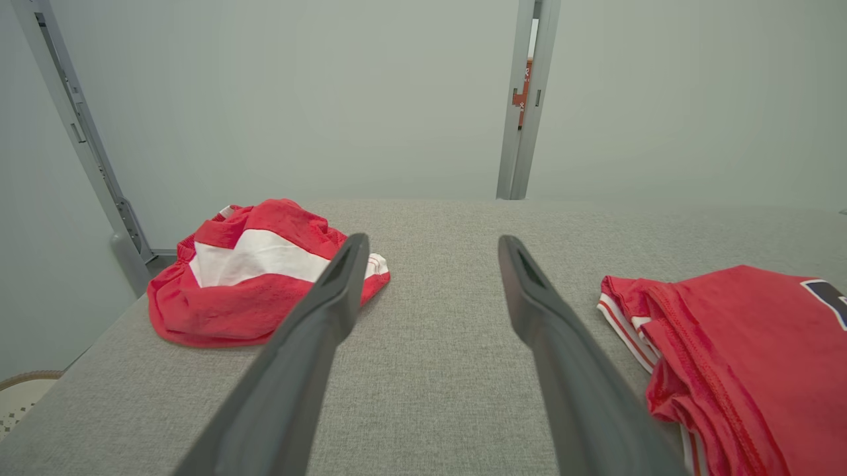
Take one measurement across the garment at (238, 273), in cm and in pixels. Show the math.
Actual span ≈ 14.4 cm
Edge pixels: (183, 343), (294, 203)
Span in pixels = √((294 - 183)² + (343 - 203)²) = 179 px
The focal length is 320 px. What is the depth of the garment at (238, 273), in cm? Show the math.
Distance = focal length × actual span / span in pixels = 320 × 14.4 / 179 = 25.7 cm
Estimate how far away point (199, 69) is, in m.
0.67
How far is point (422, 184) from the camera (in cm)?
80.3
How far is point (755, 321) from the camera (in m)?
0.21
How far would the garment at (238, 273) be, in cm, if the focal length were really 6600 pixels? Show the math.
Distance = focal length × actual span / span in pixels = 6600 × 14.4 / 179 = 530.9 cm
